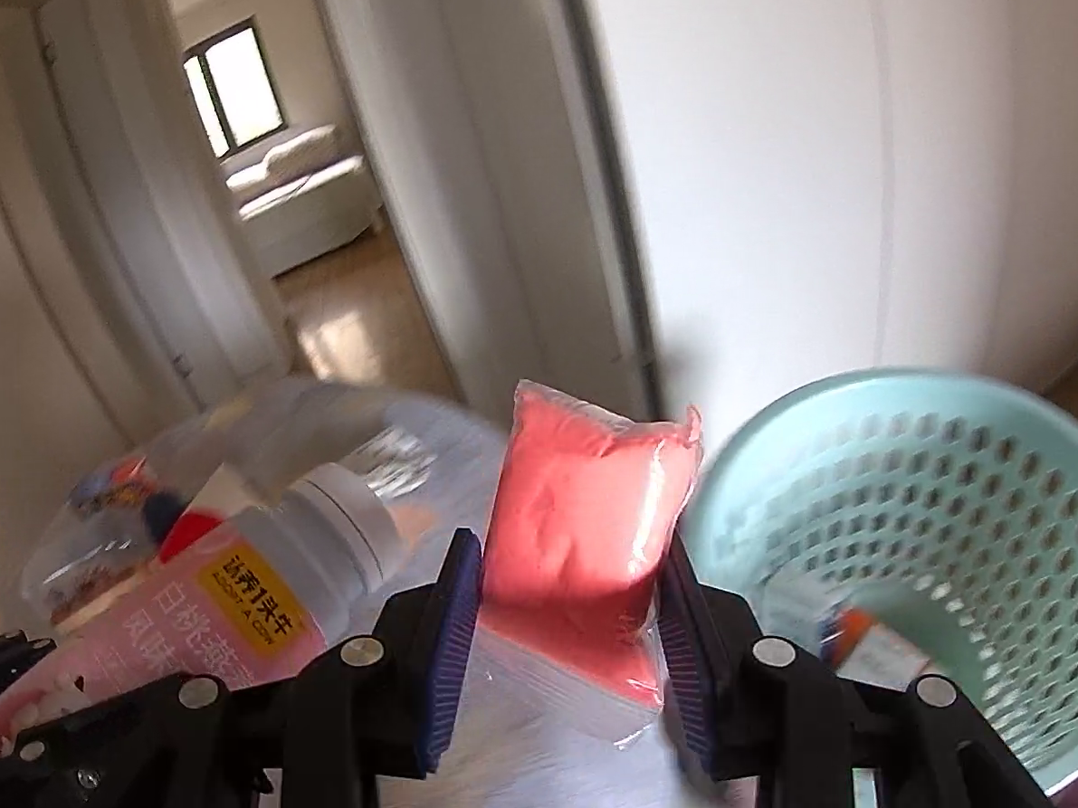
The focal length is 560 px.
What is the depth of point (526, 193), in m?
0.80
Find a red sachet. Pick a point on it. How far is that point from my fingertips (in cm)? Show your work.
Where the fingertips would meet: at (576, 566), depth ≈ 12.9 cm
Red sachet: at (586, 539), depth ≈ 11.2 cm
Ahead = object depth − fingertip depth = 11.2 − 12.9 = -1.7 cm
Right of the fingertips ≈ 0.2 cm
Down from the fingertips ≈ -1.1 cm
Total distance = √(ahead² + right² + down²) = √((-1.7)² + 0.2² + (-1.1)²) = 2.0 cm
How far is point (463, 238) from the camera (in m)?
1.02
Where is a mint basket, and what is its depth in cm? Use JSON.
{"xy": [977, 549], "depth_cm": 32.9}
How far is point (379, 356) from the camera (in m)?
2.15
